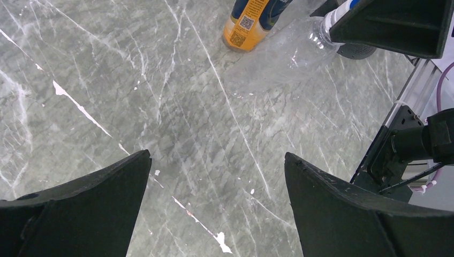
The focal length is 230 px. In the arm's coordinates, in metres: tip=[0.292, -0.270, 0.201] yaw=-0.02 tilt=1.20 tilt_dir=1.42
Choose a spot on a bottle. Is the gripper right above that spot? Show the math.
Bottle: pixel (256, 13)
Spot straight below the gripper: (177, 179)
Error right in the picture ≈ 0.074 m
Error up in the picture ≈ 0.213 m
Picture right, in the arm's axes = (cos(yaw), sin(yaw)) = (cos(-0.02), sin(-0.02)) = (1.000, -0.020)
Picture up, in the arm's axes = (-sin(yaw), cos(yaw)) = (0.020, 1.000)
Move = error right · picture right + error up · picture up = 0.074 · (1.000, -0.020) + 0.213 · (0.020, 1.000) = (0.078, 0.212) m
New position = tip + move = (0.292, -0.270) + (0.078, 0.212) = (0.370, -0.058) m
Length of the move = √(0.078² + 0.212²) = 0.226 m
Lined up (within 0.02 m)? 0.226 ≥ 0.02, so no
